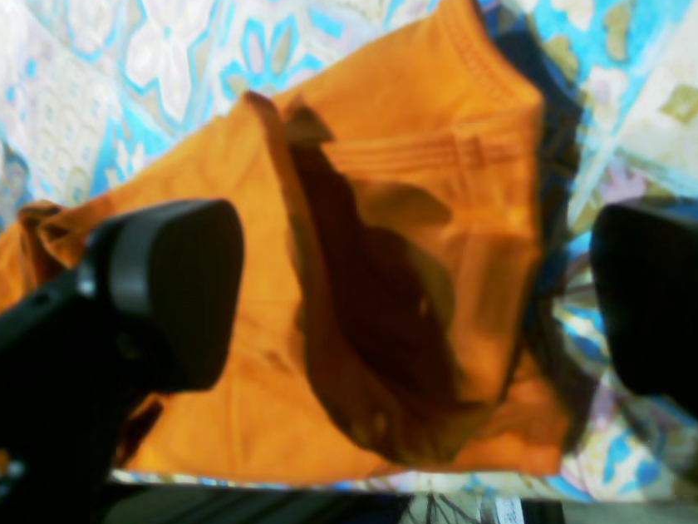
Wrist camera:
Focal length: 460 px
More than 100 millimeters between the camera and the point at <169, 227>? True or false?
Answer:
false
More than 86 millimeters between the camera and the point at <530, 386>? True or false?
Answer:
true
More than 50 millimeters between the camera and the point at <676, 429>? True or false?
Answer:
true
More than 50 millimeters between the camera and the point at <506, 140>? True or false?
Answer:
true
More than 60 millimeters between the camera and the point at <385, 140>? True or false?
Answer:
true
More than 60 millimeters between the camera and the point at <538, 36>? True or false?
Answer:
true
